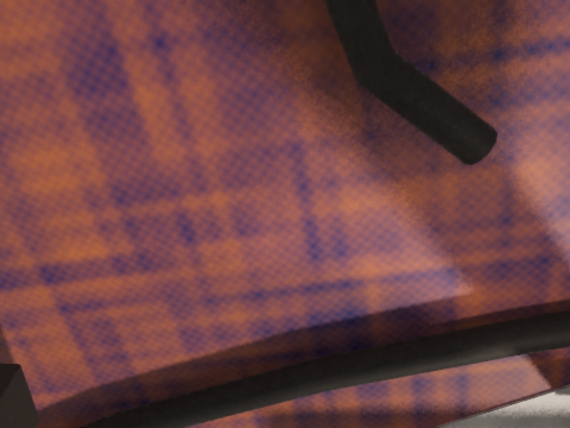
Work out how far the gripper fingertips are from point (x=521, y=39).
7.0 cm
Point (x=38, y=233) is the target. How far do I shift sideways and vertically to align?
4.7 cm left and 3.3 cm up
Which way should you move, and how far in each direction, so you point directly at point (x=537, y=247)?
3.7 cm right and 3.1 cm up
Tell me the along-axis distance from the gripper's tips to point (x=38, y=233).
0.7 cm
